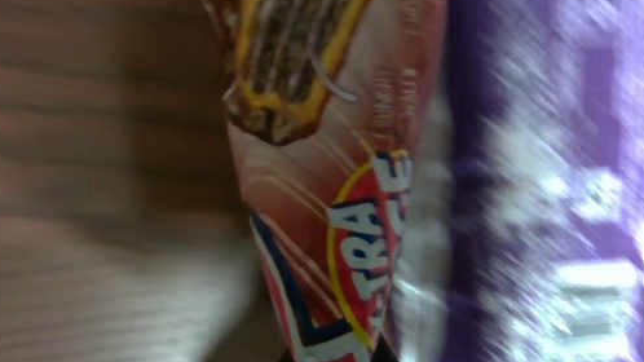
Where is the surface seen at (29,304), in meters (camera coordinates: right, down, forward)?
(-0.078, 0.033, 0.113)

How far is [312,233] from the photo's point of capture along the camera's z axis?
6.7 cm

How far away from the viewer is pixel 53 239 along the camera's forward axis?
0.112m

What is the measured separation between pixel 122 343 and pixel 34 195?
0.153 feet

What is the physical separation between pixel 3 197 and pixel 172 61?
5.5 cm

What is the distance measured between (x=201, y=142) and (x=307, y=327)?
0.219 ft

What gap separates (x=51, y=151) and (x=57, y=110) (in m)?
0.011

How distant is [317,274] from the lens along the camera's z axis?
0.066 m

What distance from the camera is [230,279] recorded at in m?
0.123

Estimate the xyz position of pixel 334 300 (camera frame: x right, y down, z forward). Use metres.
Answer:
(0.002, 0.019, 0.065)

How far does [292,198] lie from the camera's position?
68 mm

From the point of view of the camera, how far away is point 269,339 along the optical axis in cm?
12.8

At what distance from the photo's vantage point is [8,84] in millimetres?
104

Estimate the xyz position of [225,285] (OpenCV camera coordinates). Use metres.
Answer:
(-0.028, 0.031, 0.123)

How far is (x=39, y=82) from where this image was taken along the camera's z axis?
0.347 feet

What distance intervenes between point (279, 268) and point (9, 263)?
86mm

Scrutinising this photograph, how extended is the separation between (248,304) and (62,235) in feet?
0.175

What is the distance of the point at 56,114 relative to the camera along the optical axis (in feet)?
0.352
